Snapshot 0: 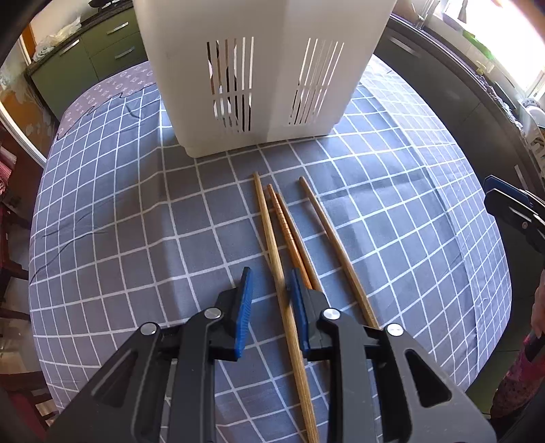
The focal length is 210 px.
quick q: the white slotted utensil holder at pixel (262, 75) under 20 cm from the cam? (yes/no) yes
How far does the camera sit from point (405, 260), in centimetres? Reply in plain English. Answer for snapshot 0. Looking through the camera, point (405, 260) is about 14.3 cm away.
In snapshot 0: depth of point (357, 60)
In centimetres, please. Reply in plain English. Along the camera's viewing axis, point (357, 60) is 9.6 cm out.
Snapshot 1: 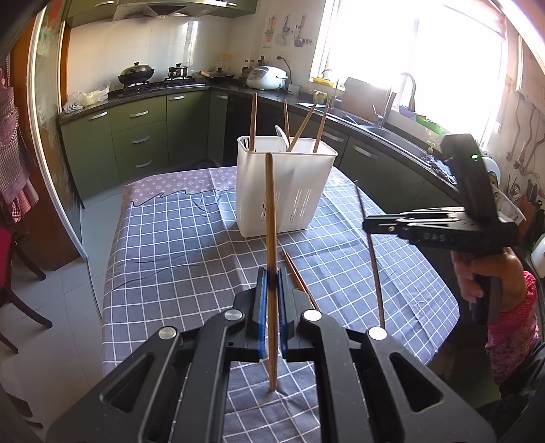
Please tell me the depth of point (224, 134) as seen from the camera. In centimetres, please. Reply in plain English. Measured from the camera, point (224, 134) is 159.3 cm away.
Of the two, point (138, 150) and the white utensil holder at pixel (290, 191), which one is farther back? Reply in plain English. Measured from the camera, the farther of point (138, 150) and the white utensil holder at pixel (290, 191) is point (138, 150).
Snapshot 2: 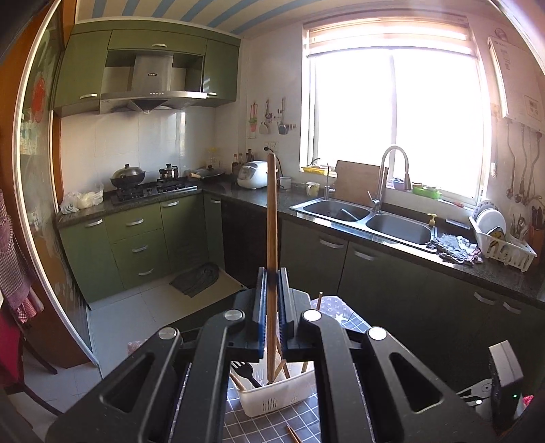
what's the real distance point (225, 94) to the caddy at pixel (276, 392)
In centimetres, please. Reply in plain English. A string stretched from point (225, 94) to the caddy at pixel (276, 392) would measure 218.2 cm.
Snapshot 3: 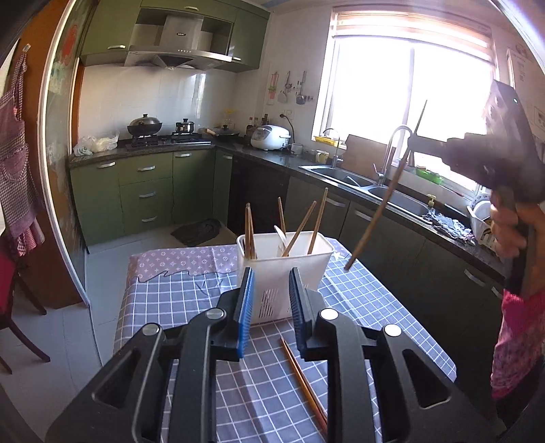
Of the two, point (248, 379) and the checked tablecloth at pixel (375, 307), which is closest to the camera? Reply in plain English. Between point (248, 379) and the checked tablecloth at pixel (375, 307), the one closer to the camera is point (248, 379).
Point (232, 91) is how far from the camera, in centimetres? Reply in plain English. The scene depth at point (232, 91) is 209.0 cm.
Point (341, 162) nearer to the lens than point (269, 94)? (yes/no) yes
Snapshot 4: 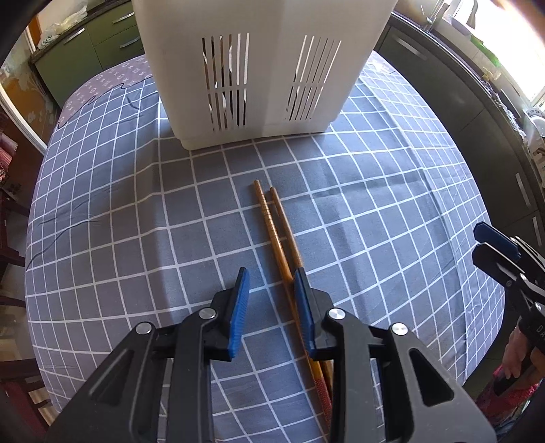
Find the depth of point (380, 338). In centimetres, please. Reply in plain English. Point (380, 338) has a depth from the camera of 6.6 cm.
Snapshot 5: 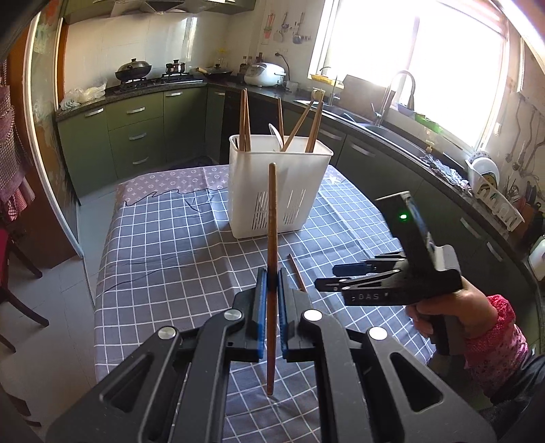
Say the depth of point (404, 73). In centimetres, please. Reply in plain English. From where the picture was taken, point (404, 73) is about 75.7 cm away.
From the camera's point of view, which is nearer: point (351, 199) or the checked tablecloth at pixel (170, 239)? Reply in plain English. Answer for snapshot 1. Of point (351, 199) and the checked tablecloth at pixel (170, 239), nearest the camera position is the checked tablecloth at pixel (170, 239).
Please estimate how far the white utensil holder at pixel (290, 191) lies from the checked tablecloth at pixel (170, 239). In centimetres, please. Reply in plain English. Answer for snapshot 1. Between the white utensil holder at pixel (290, 191) and the checked tablecloth at pixel (170, 239), the distance is 21.3 cm.
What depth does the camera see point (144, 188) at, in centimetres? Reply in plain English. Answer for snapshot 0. The distance between the lens and point (144, 188) is 14.4 cm.
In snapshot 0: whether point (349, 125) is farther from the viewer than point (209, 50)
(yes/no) yes
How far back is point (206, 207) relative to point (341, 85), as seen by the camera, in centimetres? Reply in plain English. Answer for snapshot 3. The camera's distance to point (206, 207) is greater than its distance to point (341, 85) by 54.7 cm.
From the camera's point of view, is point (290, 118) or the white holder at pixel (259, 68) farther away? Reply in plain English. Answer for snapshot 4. Of the two, the white holder at pixel (259, 68) and point (290, 118), the farther is point (290, 118).
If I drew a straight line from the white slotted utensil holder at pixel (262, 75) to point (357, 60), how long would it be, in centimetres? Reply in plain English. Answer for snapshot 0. The segment joining the white slotted utensil holder at pixel (262, 75) and point (357, 60) has a length of 6.4 cm.
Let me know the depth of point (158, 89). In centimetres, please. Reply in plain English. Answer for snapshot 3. Measured from the camera, point (158, 89) is 152.9 cm away.
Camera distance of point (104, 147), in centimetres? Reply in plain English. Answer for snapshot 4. The range from the camera to point (104, 147) is 15.0 cm.
